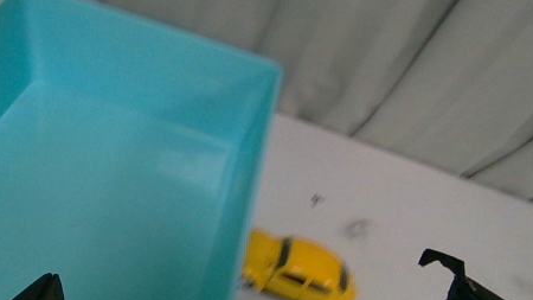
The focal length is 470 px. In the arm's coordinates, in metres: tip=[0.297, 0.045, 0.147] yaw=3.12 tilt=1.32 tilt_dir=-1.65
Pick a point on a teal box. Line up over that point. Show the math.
Teal box: at (62, 218)
Going straight down, the gripper lands: below the image
Gap right in the image: about -0.069 m
Gap up in the image: about 0.185 m
Image right, in the arm's axes = (cos(yaw), sin(yaw)) = (cos(3.12), sin(3.12)) = (-1.000, 0.022)
Image up, in the arm's axes = (-sin(yaw), cos(yaw)) = (-0.022, -1.000)
Move = gap right * image right + gap up * image up = -0.069 * (-1.000, 0.022) + 0.185 * (-0.022, -1.000) = (0.065, -0.187) m
Target = tip + move = (0.297, 0.045) + (0.065, -0.187) = (0.362, -0.142) m
Length of the move = sqrt(0.065^2 + (-0.187)^2) = 0.198 m
Lined up before moving (within 0.02 m)? 0.198 >= 0.02, so no
